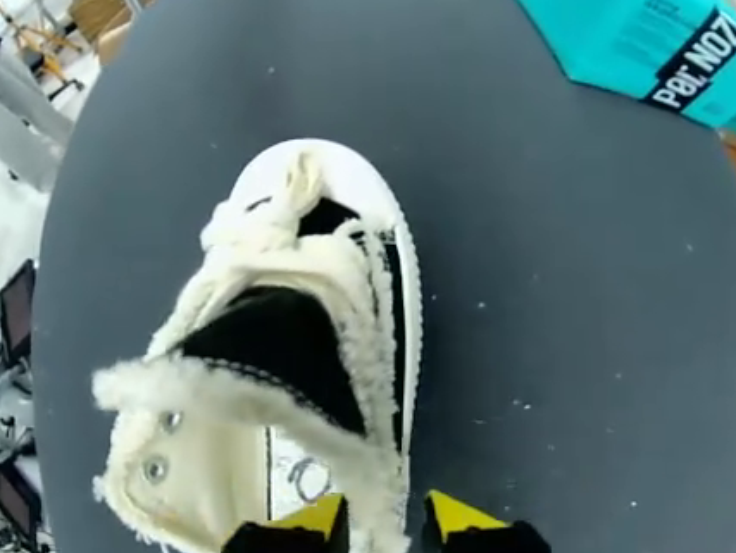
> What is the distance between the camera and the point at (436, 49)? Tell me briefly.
The distance from the camera to the point at (436, 49) is 25.4 cm.
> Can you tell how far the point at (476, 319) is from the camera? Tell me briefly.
From where the picture was taken, the point at (476, 319) is about 18.9 cm away.
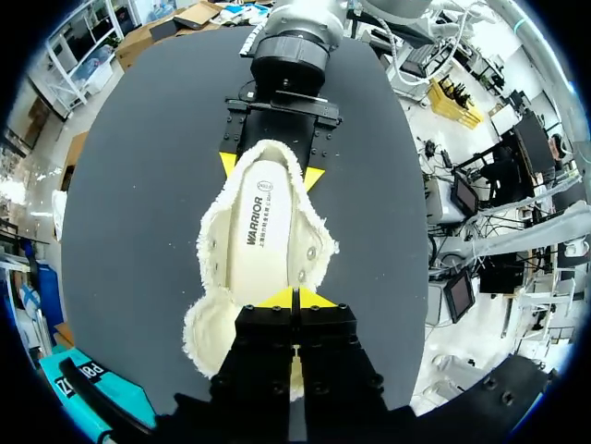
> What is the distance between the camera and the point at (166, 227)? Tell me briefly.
The distance from the camera to the point at (166, 227) is 20.7 cm.
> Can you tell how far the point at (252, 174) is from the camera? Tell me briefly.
From where the picture was taken, the point at (252, 174) is about 20.9 cm away.
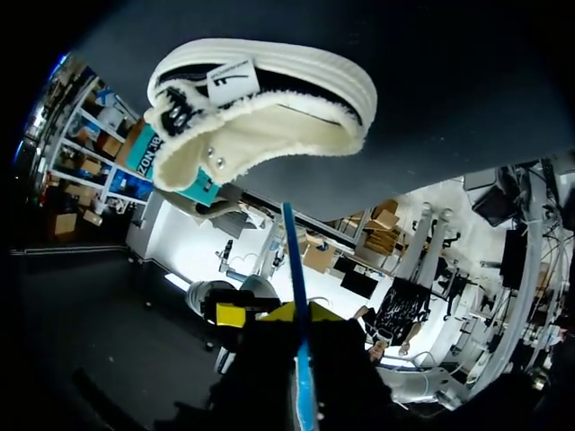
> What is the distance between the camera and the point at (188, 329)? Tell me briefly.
The distance from the camera to the point at (188, 329) is 291.4 cm.
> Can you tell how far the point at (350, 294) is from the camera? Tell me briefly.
From where the picture was taken, the point at (350, 294) is about 319.1 cm away.
